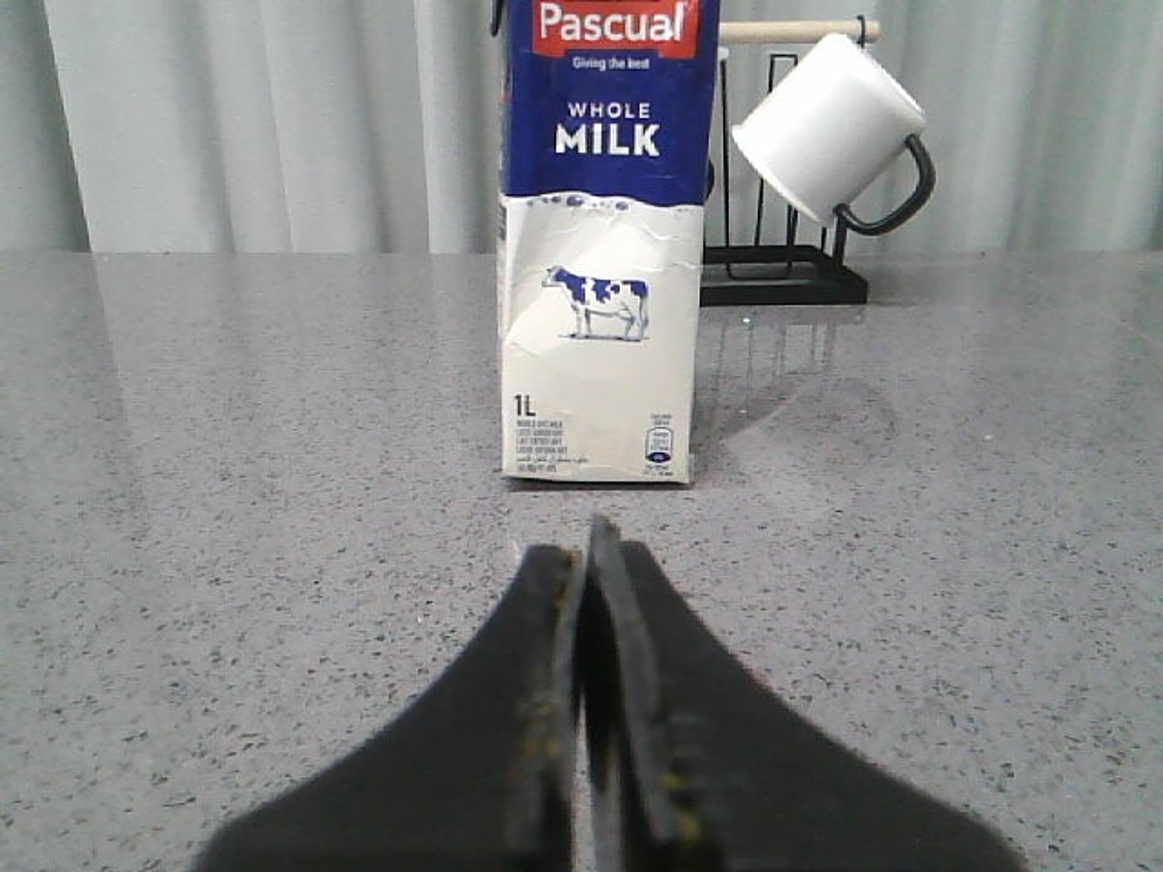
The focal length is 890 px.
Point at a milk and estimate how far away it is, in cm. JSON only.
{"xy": [607, 80], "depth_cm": 30.0}
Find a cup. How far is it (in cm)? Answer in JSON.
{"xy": [838, 117], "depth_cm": 53.2}
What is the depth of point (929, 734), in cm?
22.7
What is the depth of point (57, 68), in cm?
72.5
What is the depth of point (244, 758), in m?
0.22
